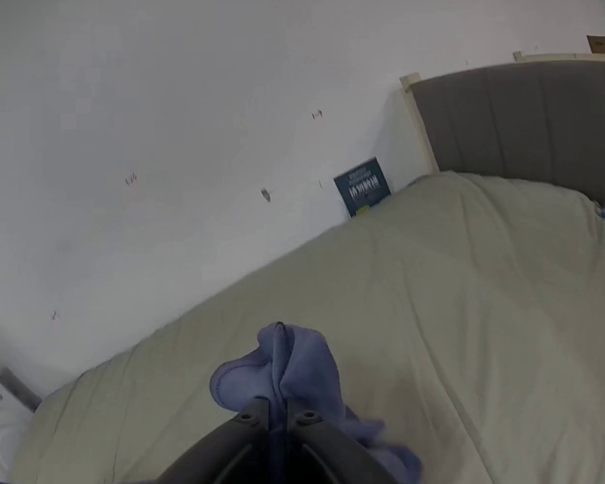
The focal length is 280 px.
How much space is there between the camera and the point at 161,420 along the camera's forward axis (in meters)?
0.41

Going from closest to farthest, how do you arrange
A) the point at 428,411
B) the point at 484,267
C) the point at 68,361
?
the point at 428,411, the point at 484,267, the point at 68,361

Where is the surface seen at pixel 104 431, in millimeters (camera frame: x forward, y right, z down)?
(425, -464, 431)

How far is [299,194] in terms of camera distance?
0.91 m

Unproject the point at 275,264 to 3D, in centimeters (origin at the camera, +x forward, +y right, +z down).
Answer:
(81.6, -8.1, 6.5)

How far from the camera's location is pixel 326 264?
652 millimetres

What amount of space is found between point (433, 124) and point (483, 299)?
59.4 cm

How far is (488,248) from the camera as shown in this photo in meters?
0.43

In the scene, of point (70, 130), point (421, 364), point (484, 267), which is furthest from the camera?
point (70, 130)

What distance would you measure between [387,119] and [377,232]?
1.638 feet

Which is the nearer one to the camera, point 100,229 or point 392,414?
point 392,414

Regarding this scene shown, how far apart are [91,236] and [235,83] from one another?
67.2cm

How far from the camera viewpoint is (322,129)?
868mm

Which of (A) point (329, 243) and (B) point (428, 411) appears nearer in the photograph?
(B) point (428, 411)

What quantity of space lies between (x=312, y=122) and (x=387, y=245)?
0.49 metres

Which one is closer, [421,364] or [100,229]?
[421,364]

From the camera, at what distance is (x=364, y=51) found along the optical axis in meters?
0.82

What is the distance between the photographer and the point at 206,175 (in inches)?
31.73

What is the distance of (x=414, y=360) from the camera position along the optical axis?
328mm

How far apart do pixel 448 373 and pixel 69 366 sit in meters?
1.35

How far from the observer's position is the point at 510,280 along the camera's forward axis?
351 mm

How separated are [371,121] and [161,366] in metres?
0.99

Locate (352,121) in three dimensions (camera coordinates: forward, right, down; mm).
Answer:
(885, 171, -413)
